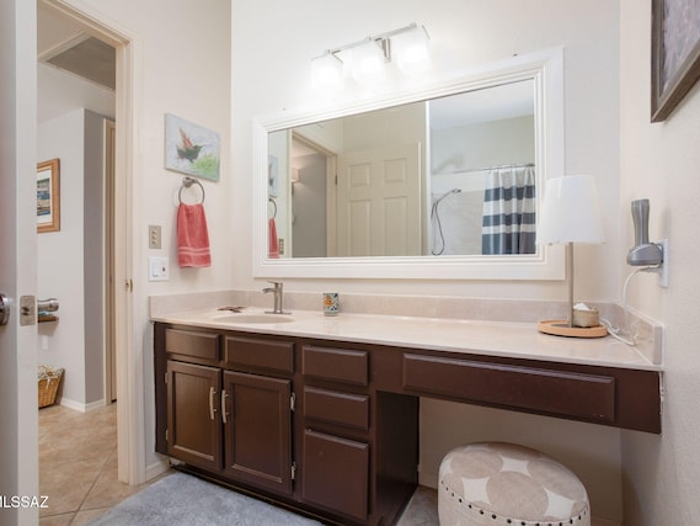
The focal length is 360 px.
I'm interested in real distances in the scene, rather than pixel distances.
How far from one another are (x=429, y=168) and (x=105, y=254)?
2.48 m

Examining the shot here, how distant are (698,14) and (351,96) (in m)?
1.48

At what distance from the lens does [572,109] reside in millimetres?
1513

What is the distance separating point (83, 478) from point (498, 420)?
2.02 meters

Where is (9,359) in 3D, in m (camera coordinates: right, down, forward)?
(-0.73, 0.21, 0.75)

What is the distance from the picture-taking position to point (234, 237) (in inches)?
90.4

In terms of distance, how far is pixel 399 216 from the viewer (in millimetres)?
1865

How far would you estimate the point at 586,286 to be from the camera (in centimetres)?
151

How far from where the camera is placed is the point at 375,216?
192 centimetres

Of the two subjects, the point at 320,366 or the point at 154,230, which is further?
the point at 154,230

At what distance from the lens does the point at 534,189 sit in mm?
1593

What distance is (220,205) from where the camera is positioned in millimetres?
2225

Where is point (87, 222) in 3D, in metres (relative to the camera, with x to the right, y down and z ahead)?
(-1.96, -0.30, 2.64)

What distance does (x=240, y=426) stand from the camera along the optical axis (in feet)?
5.10

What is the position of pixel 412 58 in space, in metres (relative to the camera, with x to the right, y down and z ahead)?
(0.29, -0.97, 1.74)

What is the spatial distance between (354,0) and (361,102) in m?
0.55

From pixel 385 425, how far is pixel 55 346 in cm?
283

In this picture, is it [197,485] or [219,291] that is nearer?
[197,485]

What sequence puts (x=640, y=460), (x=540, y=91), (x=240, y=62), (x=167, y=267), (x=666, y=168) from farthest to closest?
1. (x=240, y=62)
2. (x=167, y=267)
3. (x=540, y=91)
4. (x=640, y=460)
5. (x=666, y=168)

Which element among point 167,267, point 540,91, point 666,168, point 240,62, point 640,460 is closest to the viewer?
point 666,168

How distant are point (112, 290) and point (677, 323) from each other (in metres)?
3.21

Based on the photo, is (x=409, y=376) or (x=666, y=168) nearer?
(x=666, y=168)

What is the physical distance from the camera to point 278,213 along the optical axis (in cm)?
218
